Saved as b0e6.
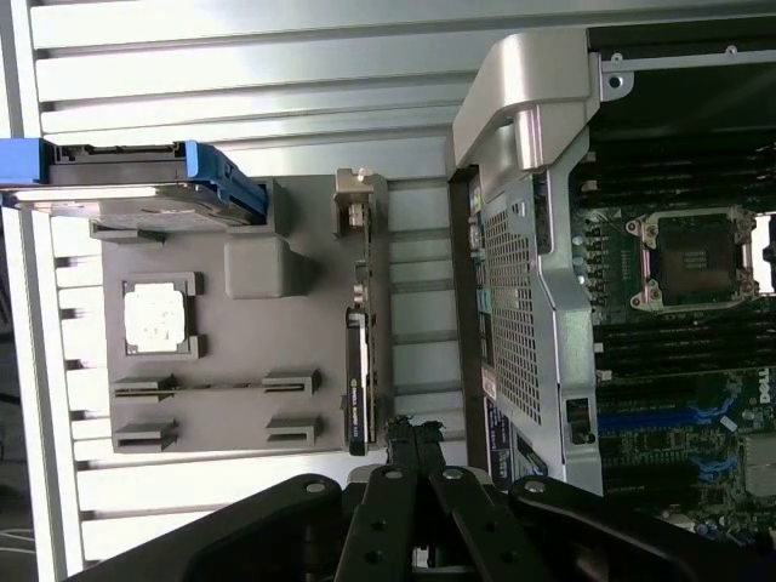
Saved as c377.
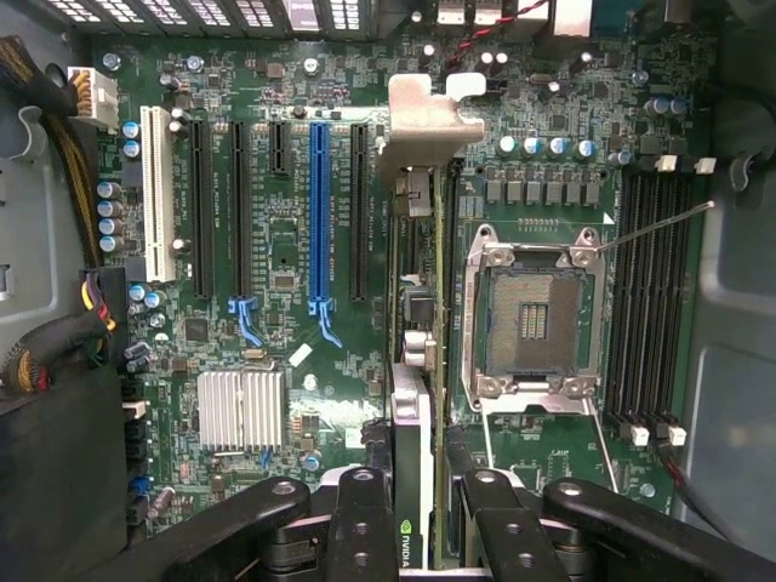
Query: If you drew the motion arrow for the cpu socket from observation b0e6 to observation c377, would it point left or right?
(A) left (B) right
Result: A
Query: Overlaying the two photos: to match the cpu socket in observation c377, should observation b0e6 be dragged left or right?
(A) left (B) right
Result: A
